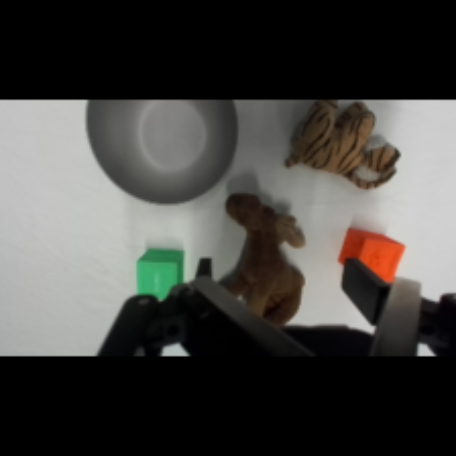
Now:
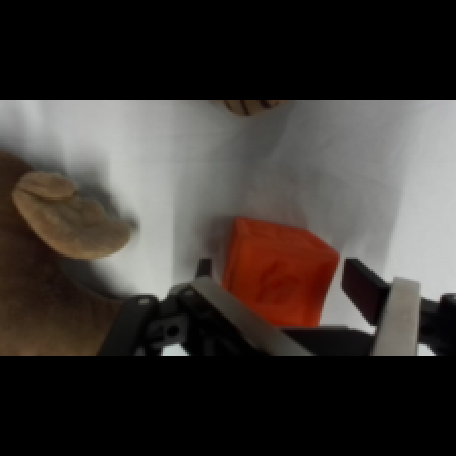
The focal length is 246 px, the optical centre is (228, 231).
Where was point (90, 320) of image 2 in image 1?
[290, 273]
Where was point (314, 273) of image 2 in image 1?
[387, 252]
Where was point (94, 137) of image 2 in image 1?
[285, 195]
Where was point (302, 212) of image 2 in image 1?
[374, 226]
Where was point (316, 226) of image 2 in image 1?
[380, 232]
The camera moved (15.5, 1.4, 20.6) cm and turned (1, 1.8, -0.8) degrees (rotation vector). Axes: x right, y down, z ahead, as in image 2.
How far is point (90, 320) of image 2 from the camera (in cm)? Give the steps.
Match in image 1: (290, 273)
Lens distortion: small
Corrected for the turn = (290, 273) rotated by (-1, -1.8, 0.8) degrees = (281, 278)
Parallax in x = 281 − 90 = 191 px
Pixels from centre = 281 − 228 = 53 px
Depth = (focal length × move right − pixels from centre × move ahead) / parallax = (246 × 15.5 − 53 × 20.6) / 191 = (3813 − 1091.8) / 191 = 2721.2 / 191 = 14.2 cm
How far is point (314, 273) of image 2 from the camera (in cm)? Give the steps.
Match in image 1: (387, 252)
Lens distortion: small
Corrected for the turn = (387, 252) rotated by (-1, -1.8, 0.8) degrees = (376, 258)
Parallax in x = 376 − 314 = 62 px
Pixels from centre = 376 − 228 = 148 px
Depth = (focal length × move right − pixels from centre × move ahead) / parallax = (246 × 15.5 − 148 × 20.6) / 62 = (3813 − 3048.8) / 62 = 764.2 / 62 = 12.3 cm
